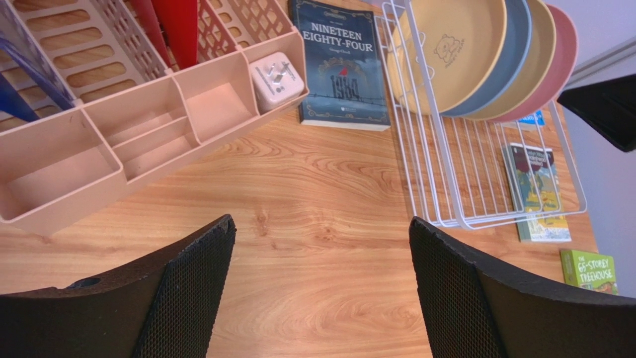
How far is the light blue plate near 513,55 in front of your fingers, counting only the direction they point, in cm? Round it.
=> 32 centimetres
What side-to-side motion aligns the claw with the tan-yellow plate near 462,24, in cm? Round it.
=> 19 centimetres to the right
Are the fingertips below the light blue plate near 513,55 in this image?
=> yes
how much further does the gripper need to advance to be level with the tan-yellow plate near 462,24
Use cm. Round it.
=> 38 centimetres
